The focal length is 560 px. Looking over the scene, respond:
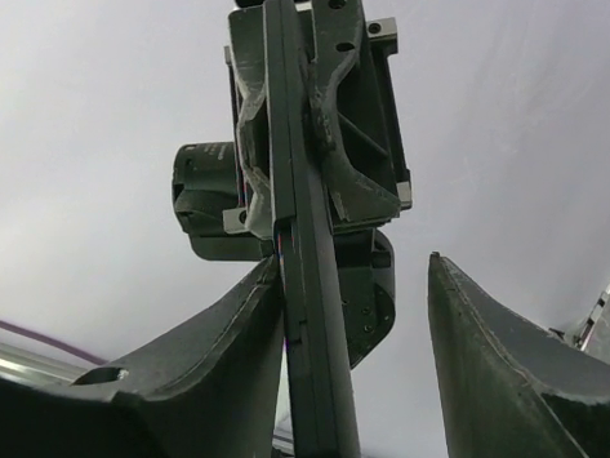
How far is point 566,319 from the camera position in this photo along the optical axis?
737 mm

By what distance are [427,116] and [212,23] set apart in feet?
0.91

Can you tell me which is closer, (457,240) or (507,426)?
(507,426)

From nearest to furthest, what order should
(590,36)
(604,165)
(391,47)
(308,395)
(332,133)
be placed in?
(308,395) → (332,133) → (391,47) → (590,36) → (604,165)

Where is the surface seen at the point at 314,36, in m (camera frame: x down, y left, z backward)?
(-0.083, -0.004, -0.238)

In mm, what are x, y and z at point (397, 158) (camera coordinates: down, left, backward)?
(-29, -39, -227)

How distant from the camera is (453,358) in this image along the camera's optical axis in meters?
0.11

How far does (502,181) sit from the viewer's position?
68.8 cm

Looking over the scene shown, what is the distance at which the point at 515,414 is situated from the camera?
0.210 ft

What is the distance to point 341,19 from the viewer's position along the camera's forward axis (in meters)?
0.23

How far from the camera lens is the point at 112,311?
78.0cm

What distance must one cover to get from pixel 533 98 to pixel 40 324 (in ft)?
2.32

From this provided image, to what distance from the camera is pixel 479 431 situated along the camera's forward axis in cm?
8.5

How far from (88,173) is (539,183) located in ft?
1.87

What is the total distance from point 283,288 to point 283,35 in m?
0.09

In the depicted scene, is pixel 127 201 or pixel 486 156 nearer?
pixel 486 156

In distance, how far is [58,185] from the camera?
28.64 inches

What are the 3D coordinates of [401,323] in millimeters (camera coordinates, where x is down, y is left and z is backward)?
(128, -133, -757)

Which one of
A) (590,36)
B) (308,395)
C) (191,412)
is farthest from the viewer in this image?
(590,36)

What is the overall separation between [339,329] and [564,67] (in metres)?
0.64

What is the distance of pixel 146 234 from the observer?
0.74 meters

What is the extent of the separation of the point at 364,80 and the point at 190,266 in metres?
0.56

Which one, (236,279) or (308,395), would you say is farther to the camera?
(236,279)
